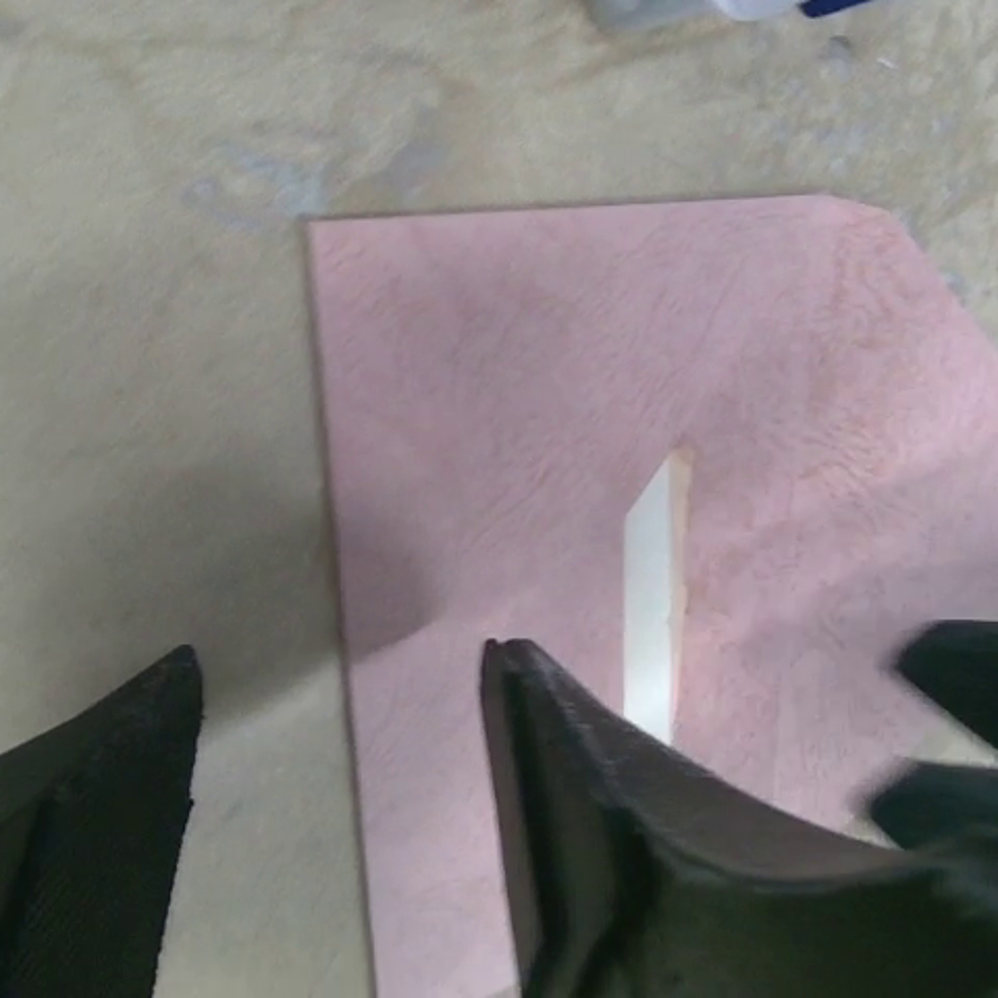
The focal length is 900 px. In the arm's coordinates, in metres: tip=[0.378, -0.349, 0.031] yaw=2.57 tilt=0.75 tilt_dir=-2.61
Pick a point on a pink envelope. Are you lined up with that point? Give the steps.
Pink envelope: at (564, 342)
Where the gripper would land if lowered vertically: (328, 627)
Gap right in the image ≈ 0.046 m
Gap up in the image ≈ 0.050 m
Image right, in the arm's axes = (cos(yaw), sin(yaw)) = (cos(2.57), sin(2.57)) = (-0.841, 0.541)
Image up, in the arm's axes = (-sin(yaw), cos(yaw)) = (-0.541, -0.841)
Move = gap right × image right + gap up × image up = 0.046 × (-0.841, 0.541) + 0.050 × (-0.541, -0.841) = (-0.066, -0.017) m
Target = tip + move = (0.378, -0.349) + (-0.066, -0.017) = (0.312, -0.366) m
Length of the move = √((-0.066)² + (-0.017)²) = 0.068 m
Lined up (within 0.02 m)? 0.068 ≥ 0.02, so no
